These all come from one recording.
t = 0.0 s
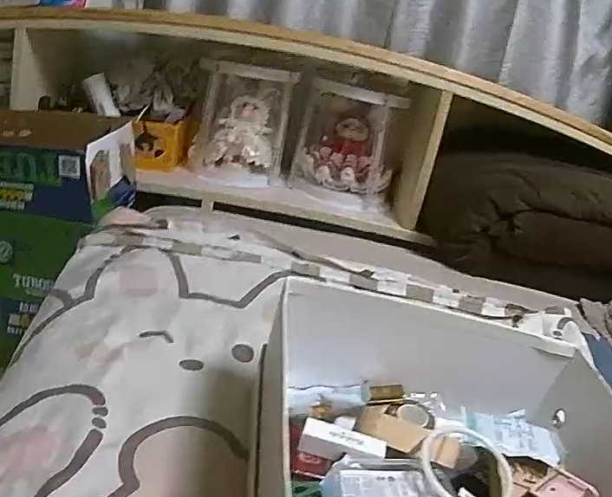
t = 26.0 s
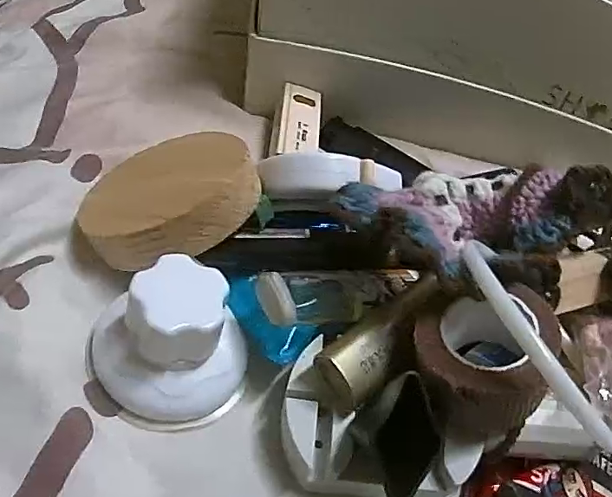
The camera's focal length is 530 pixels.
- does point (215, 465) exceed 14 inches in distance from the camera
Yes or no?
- no
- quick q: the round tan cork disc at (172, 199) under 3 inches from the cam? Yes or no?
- no
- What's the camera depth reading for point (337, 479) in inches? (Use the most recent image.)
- about 5.5 inches
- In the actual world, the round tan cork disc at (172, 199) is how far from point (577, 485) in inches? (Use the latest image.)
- about 6.5 inches
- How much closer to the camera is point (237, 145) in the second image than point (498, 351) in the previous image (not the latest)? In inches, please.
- 11.0 inches
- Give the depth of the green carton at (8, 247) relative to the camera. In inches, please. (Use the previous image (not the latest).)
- about 25.2 inches
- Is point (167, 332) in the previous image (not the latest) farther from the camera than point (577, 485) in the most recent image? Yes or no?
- yes
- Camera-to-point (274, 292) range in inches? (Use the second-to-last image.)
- about 23.9 inches
